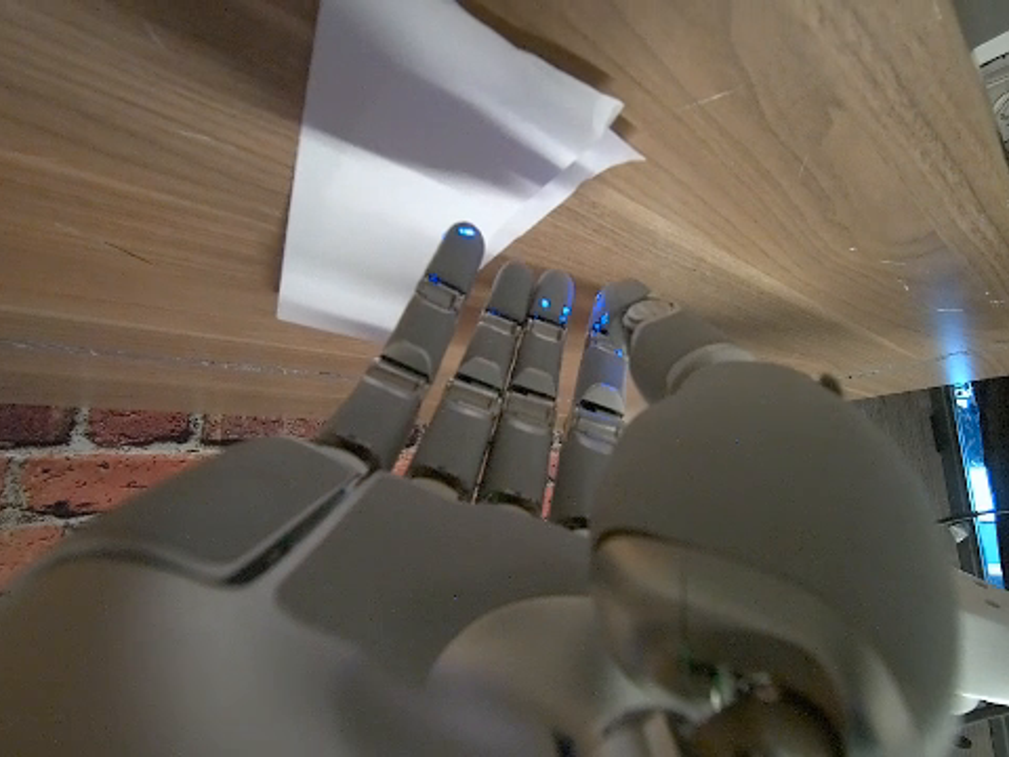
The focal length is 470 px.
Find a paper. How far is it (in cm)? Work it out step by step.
Pixel: (455, 133)
Edges: (299, 153), (569, 195)
Span in the image = sqrt((569 - 299)^2 + (195 - 153)^2) = 273 px
True span: about 9.8 cm
Depth = focal length * true span / span in the image = 470 * 9.8 / 273 = 16.9 cm
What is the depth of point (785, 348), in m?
0.447
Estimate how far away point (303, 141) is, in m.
0.157
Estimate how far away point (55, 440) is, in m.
0.508
